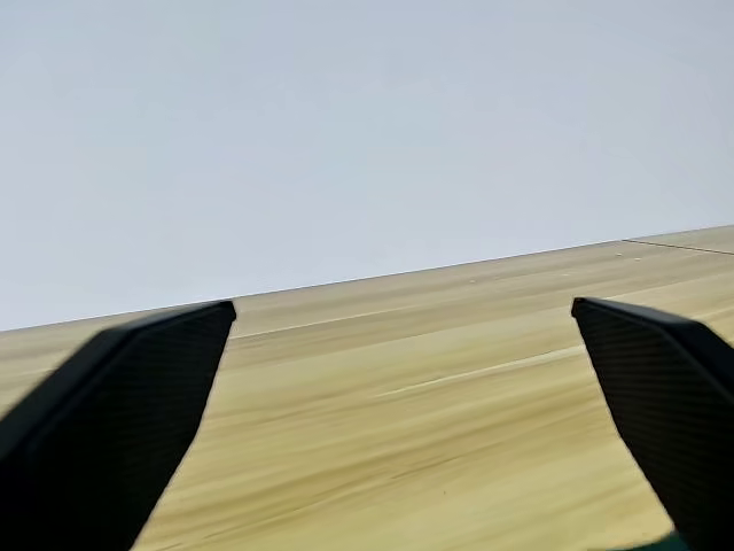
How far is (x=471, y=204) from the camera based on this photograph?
70.8 centimetres

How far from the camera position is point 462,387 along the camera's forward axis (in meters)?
0.343

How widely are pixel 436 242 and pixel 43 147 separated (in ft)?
2.188

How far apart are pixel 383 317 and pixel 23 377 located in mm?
459

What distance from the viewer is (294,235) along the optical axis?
2.073 ft

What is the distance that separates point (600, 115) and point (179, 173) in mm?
820

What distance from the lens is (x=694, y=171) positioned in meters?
0.808

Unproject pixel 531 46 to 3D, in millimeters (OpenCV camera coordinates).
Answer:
(292, -469, 653)

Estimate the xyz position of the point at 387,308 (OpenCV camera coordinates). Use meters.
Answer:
(0.018, 0.020, 0.563)

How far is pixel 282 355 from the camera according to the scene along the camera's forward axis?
42.9 centimetres

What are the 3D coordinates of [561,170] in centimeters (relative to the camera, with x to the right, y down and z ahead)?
(39.2, -26.6, 73.8)

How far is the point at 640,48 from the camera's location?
2.277 feet

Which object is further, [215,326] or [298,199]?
[298,199]

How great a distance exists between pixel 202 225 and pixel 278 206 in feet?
0.428

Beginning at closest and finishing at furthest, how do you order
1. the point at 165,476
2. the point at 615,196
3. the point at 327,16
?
the point at 165,476, the point at 327,16, the point at 615,196

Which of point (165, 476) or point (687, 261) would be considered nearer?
point (165, 476)

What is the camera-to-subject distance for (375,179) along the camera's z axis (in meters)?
0.644

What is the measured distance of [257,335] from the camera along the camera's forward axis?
1.625 feet

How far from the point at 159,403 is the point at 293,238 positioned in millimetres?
592

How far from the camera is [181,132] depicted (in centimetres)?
55.7

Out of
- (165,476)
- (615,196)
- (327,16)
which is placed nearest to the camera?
(165,476)

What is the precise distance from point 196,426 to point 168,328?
0.025m

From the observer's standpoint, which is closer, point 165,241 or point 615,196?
point 165,241
